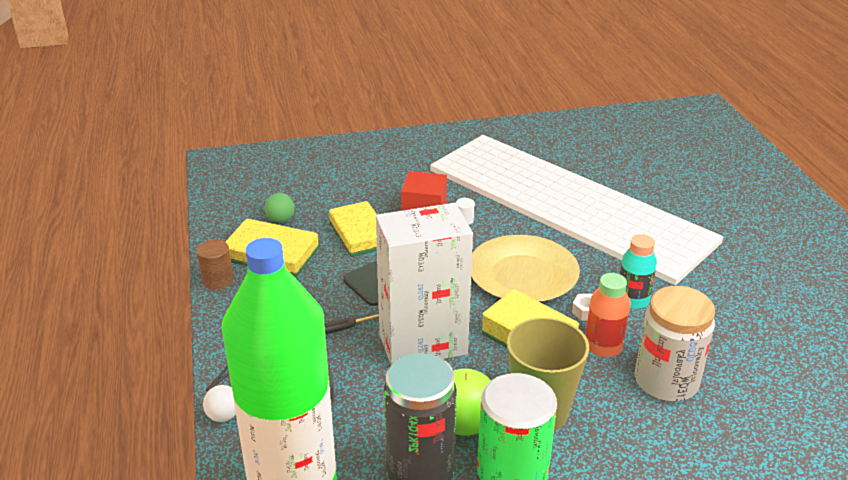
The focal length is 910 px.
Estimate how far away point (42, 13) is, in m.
3.767
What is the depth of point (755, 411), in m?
1.027
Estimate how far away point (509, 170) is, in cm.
142.0
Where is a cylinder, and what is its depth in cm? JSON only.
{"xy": [466, 209], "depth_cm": 131.0}
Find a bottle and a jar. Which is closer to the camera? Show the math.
Bottle: pixel (639, 269), depth ≈ 113.7 cm
Jar: pixel (675, 343), depth ≈ 98.3 cm
Depths: 98.3 < 113.7
Answer: jar
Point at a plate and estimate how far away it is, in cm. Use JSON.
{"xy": [524, 267], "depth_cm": 123.6}
